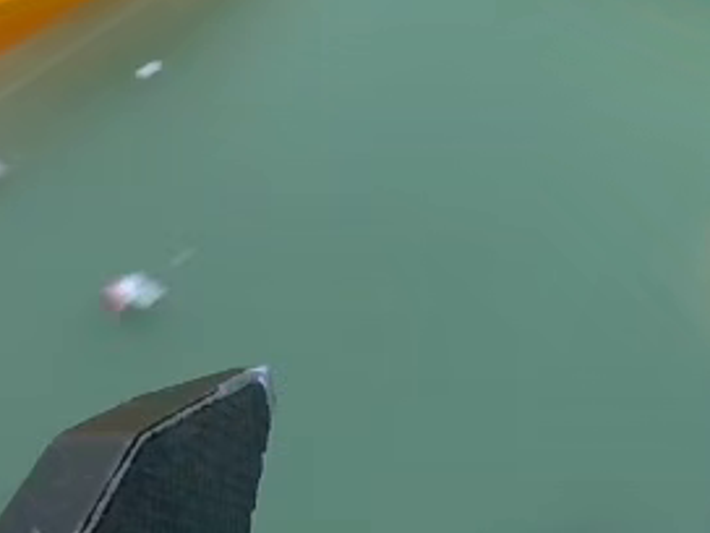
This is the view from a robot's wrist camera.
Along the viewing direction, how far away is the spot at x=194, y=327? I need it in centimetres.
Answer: 17.1 cm
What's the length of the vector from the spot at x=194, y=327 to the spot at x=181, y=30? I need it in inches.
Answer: 3.1 in
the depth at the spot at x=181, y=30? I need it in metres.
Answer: 0.223 m
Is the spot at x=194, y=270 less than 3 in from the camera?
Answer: No
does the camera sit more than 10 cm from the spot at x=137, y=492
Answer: No
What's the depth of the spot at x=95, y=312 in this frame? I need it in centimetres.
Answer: 17.4 cm
